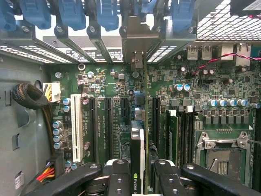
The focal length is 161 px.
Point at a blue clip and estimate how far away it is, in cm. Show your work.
Pixel: (107, 14)
Edges: (97, 16), (117, 15)
Size in the image = √((117 - 97)² + (16 - 15)²) = 20 px
Real size ≈ 1.1 cm
Distance from the camera = focal length × real size / size in the image = 161 × 1.1 / 20 = 8.9 cm
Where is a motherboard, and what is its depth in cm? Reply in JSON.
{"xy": [110, 82], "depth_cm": 20.9}
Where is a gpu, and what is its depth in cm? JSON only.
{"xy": [138, 163], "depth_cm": 12.7}
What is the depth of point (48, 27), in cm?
9.4
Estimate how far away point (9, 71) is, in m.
0.143
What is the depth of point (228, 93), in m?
0.213
